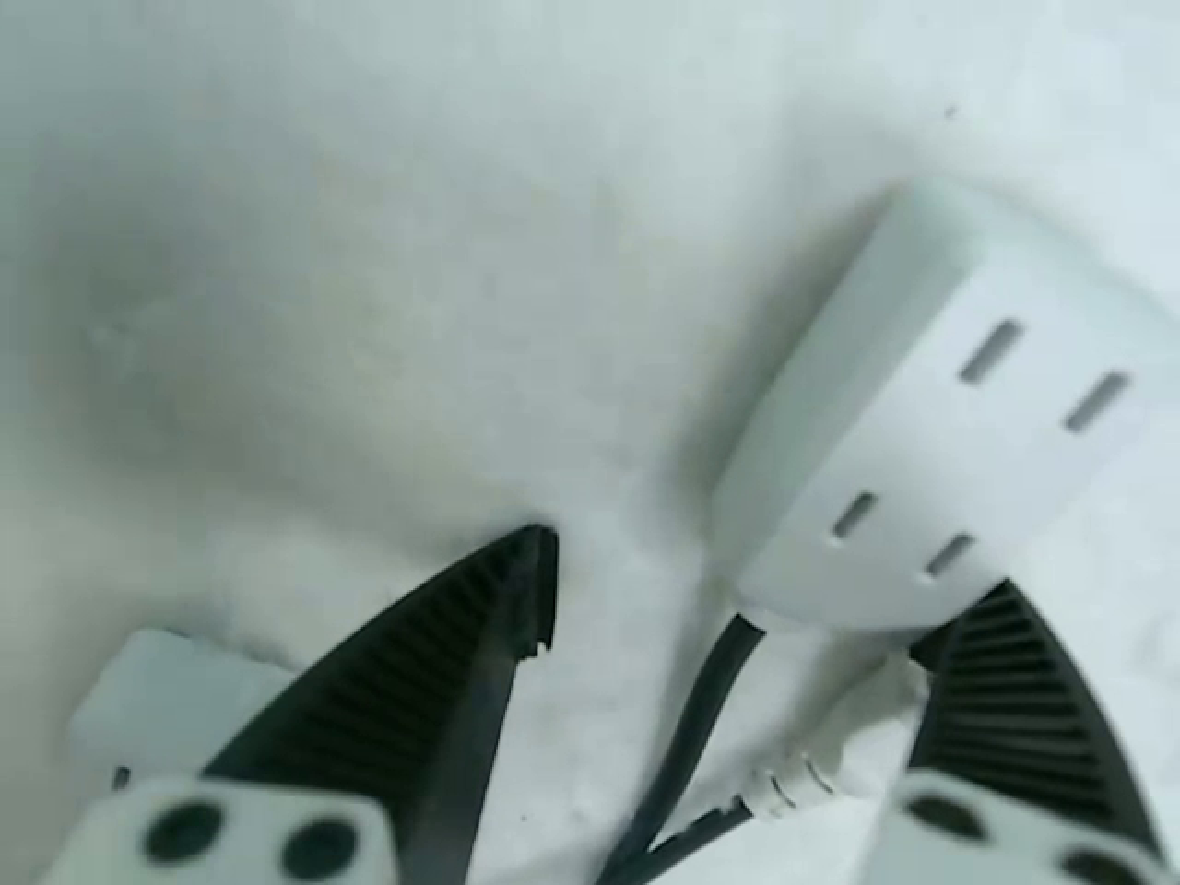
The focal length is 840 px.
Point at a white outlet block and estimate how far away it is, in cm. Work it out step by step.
Position in the image: (978, 364)
Endpoints: (816, 622), (1070, 242)
Apparent size = sqrt((1070 - 816)^2 + (622 - 242)^2) = 457 px
Actual size ≈ 5.6 cm
Distance = focal length * actual size / apparent size = 840 * 5.6 / 457 = 10.3 cm
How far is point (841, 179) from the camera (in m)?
0.103
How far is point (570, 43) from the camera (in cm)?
9.6
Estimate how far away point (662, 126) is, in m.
0.100
